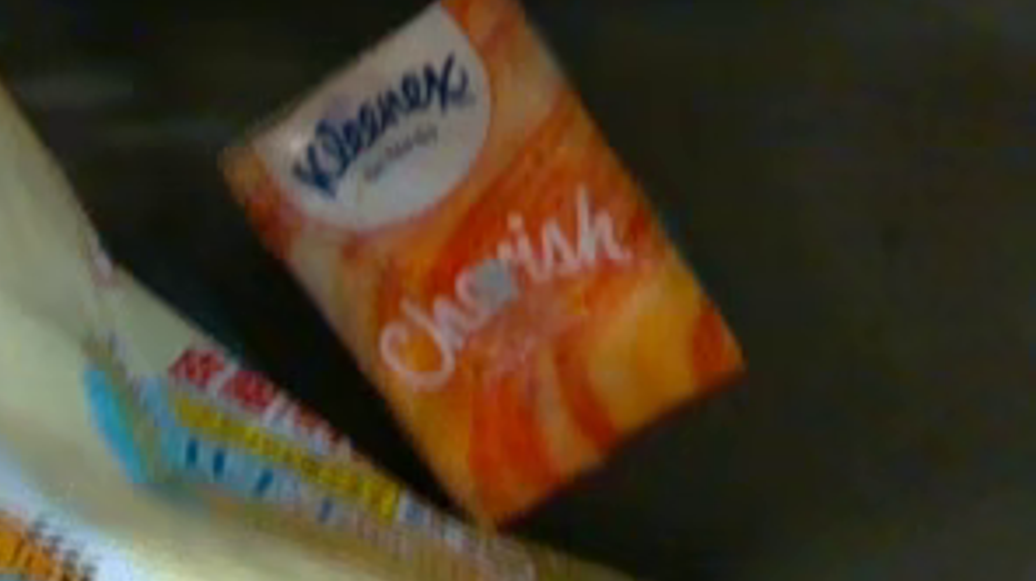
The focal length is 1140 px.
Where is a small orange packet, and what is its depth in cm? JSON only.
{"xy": [446, 204], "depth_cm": 17.8}
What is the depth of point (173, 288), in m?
0.205
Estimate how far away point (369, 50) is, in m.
0.180
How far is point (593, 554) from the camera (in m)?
0.211
